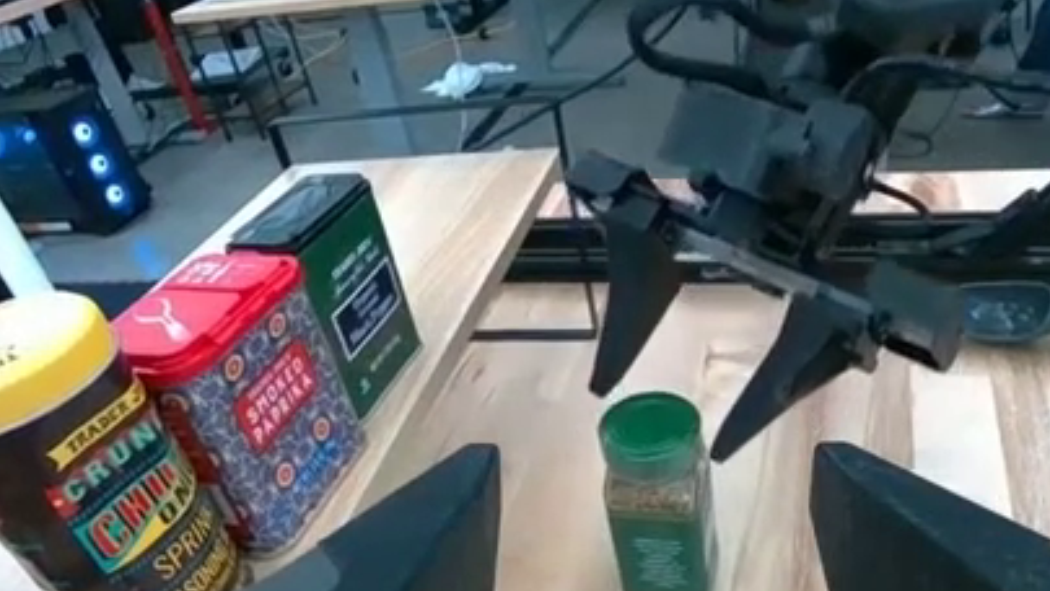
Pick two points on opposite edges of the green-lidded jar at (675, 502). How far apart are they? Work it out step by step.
Real size ~ 4.7 cm
Edge pixels: (609, 510), (712, 499)
Size in pixels = sqrt((712 - 609)**2 + (510 - 499)**2) = 104 px
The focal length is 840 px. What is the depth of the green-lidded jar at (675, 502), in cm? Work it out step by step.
Depth = focal length * real size / size in pixels = 840 * 4.7 / 104 = 38.0 cm
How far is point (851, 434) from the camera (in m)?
0.495
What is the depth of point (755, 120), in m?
0.299
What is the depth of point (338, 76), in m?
4.141
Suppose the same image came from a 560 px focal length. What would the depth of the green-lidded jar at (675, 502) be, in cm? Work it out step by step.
Depth = focal length * real size / size in pixels = 560 * 4.7 / 104 = 25.3 cm
